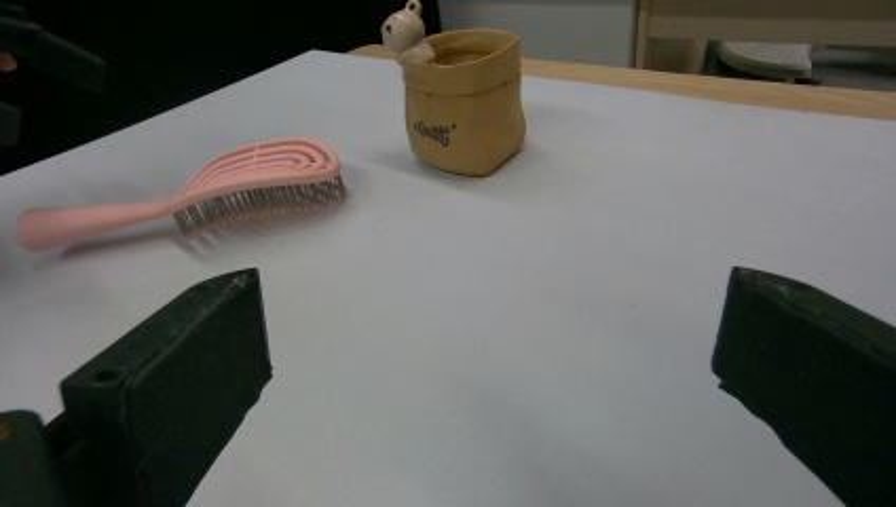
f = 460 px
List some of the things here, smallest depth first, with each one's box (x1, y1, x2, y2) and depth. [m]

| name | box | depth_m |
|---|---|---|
| tan bag-shaped pot | [404, 30, 526, 175] | 0.283 |
| pink hairbrush | [17, 137, 347, 251] | 0.291 |

